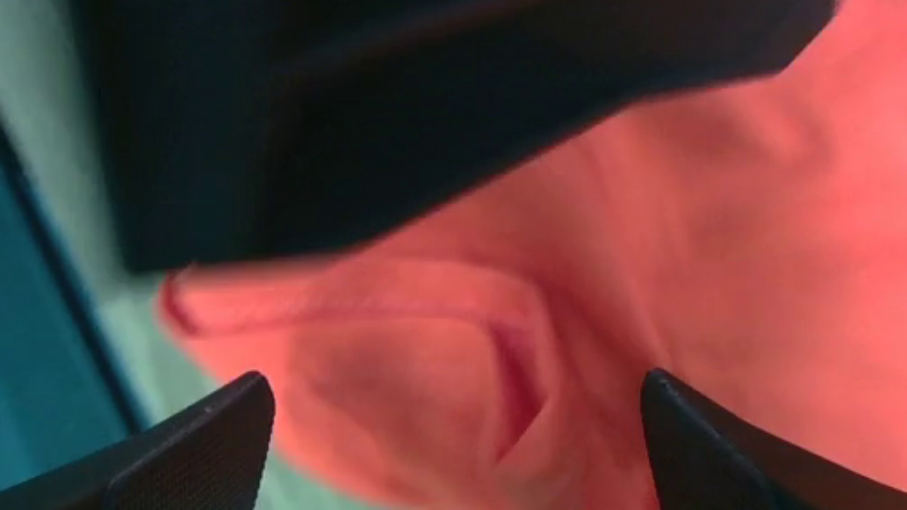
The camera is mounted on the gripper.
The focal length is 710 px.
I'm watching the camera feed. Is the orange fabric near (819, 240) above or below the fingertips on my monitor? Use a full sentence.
In the frame, the orange fabric near (819, 240) is above the fingertips.
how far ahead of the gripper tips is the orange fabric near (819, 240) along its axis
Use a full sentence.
In the pointing direction, the distance still to close between the jaws and the orange fabric near (819, 240) is 1.5 cm.
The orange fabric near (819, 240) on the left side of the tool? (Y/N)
N
